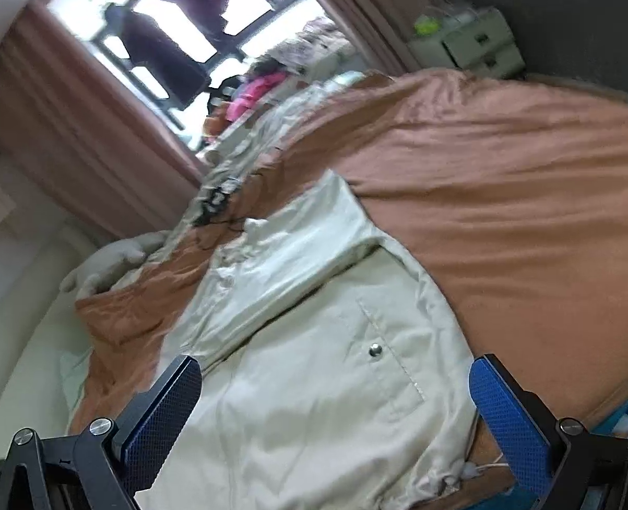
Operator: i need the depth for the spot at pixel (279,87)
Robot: 161.8 centimeters
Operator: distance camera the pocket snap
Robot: 32.6 centimeters
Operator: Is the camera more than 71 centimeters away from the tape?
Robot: no tape visible
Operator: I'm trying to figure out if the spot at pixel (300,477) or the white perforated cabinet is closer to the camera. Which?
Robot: not in frame
